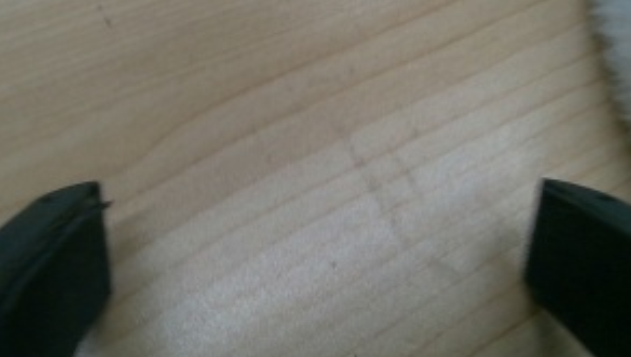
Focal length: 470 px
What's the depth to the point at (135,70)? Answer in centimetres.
About 14.2 centimetres

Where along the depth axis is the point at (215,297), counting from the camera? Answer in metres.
About 0.126 metres

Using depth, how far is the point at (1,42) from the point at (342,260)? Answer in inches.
About 5.0 inches

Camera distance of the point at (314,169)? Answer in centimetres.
About 14.1 centimetres

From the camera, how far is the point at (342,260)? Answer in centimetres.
About 13.5 centimetres

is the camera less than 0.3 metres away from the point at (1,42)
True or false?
True

